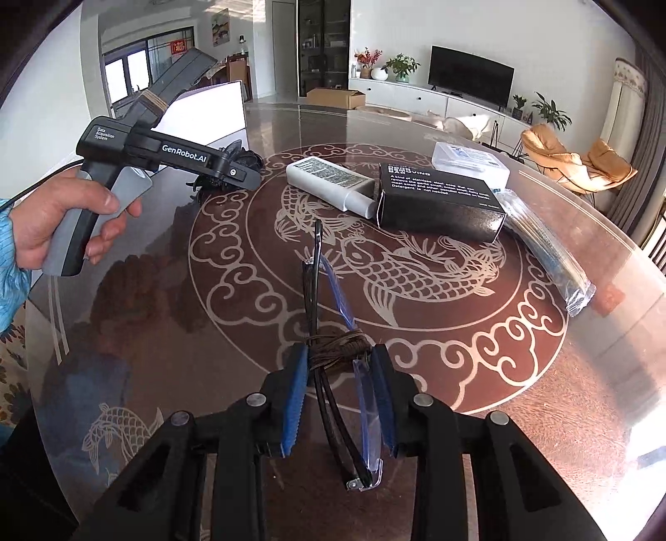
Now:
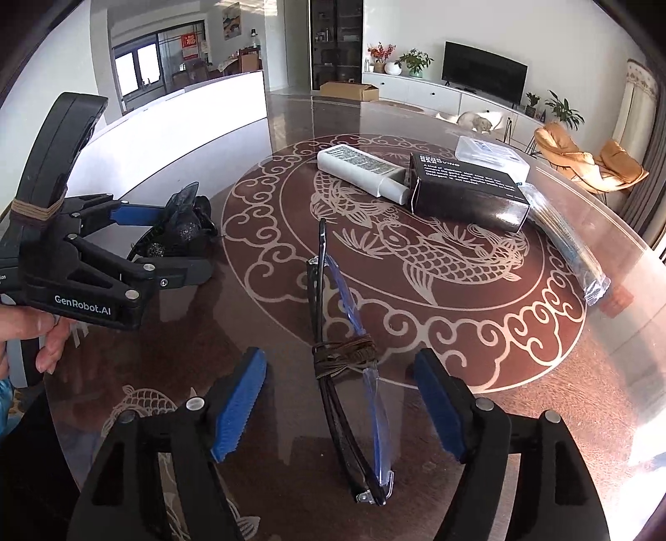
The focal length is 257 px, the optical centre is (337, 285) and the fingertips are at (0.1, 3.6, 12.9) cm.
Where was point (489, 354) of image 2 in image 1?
[453, 377]
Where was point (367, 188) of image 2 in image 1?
[333, 202]
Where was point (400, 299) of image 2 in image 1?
[358, 321]
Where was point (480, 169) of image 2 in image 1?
[453, 177]
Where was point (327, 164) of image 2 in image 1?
[295, 178]
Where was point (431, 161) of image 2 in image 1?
[399, 171]
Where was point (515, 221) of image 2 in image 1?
[490, 231]
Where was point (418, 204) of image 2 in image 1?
[384, 217]
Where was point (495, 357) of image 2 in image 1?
[459, 380]
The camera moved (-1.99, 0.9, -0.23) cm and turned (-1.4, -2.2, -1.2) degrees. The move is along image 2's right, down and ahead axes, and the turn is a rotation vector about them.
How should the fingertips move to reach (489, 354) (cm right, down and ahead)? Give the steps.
Match in image 1: (453, 377)
Lens distortion: too large to triangulate
Depth ≈ 12.4 cm
Right of the camera ≈ 8.7 cm
Down from the camera ≈ 3.9 cm
Offset = (right, down, depth) - fingertips = (8.7, 3.9, 12.4) - (0.1, 3.6, 12.9) = (8.6, 0.3, -0.5) cm
Between the fingers? no
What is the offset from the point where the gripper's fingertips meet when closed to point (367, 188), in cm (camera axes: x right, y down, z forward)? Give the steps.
Match in image 1: (333, 202)
Lens distortion: too large to triangulate
Depth ≈ 21.3 cm
Right of the camera ≈ 2.7 cm
Down from the camera ≈ -8.6 cm
Offset = (right, down, depth) - fingertips = (2.7, -8.6, 21.3) - (0.1, 3.6, 12.9) = (2.6, -12.2, 8.4) cm
Between the fingers? no
